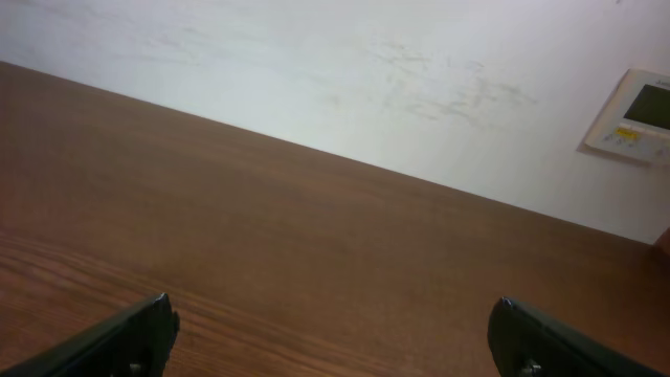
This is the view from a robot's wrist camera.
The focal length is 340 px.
Check whether the spot at pixel (x=481, y=191) lies at a greater depth than the spot at pixel (x=201, y=224).
1: Yes 2: No

1

does the spot at pixel (x=382, y=58) exceed 300 mm in distance from the camera
1: Yes 2: No

1

What is the depth value of the spot at pixel (x=387, y=315)?
1: 328 mm 2: 489 mm

1

I'd like to know which is nearer the camera: the spot at pixel (x=299, y=301) or the spot at pixel (x=412, y=165).
1: the spot at pixel (x=299, y=301) 2: the spot at pixel (x=412, y=165)

1

What is the depth value of the spot at pixel (x=602, y=51)?
1: 235 mm 2: 500 mm 3: 343 mm 4: 161 mm

2

